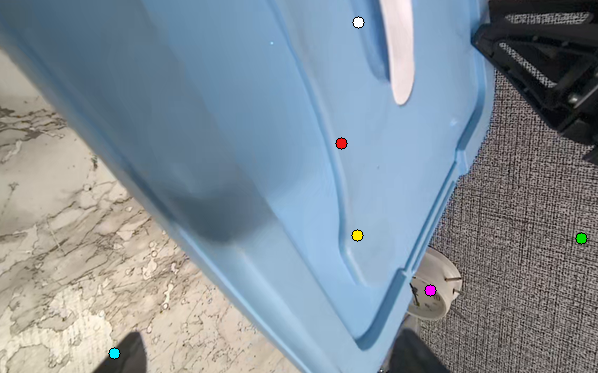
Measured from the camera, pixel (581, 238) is 60.8 centimeters away.
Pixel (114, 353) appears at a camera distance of 8.1 centimeters.
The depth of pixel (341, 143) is 12.9 centimeters.
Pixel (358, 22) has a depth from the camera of 12.3 centimeters.
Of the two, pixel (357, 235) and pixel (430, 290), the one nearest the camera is pixel (357, 235).
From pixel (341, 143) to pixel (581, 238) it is 64.5 centimeters.
